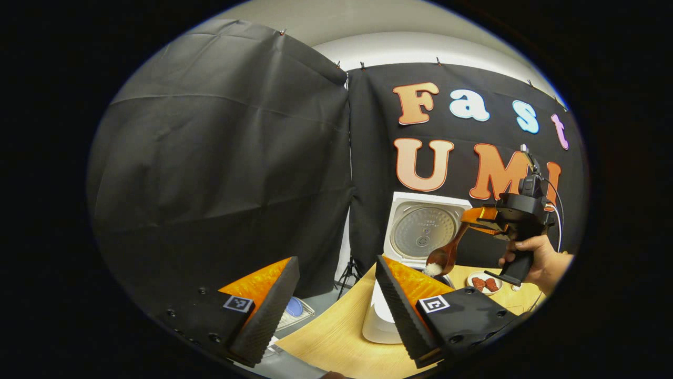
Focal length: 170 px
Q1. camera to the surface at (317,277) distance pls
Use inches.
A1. 40.8 in

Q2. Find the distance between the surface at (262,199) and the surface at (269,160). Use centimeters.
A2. 16.4 cm

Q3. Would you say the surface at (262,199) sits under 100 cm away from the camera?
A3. yes

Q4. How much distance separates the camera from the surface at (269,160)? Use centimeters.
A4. 56.6 cm

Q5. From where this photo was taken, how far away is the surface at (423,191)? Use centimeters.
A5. 85.3 cm

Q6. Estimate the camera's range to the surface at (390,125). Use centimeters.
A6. 93.5 cm

